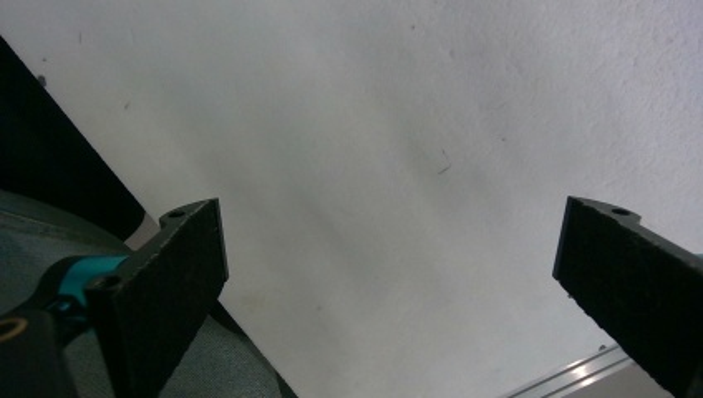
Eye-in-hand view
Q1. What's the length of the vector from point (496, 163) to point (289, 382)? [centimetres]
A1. roughly 12.3cm

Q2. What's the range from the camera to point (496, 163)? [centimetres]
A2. roughly 13.1cm

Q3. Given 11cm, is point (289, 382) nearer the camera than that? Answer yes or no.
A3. no

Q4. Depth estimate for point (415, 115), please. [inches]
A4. roughly 4.9in

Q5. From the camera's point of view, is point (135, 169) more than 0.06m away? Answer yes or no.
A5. yes

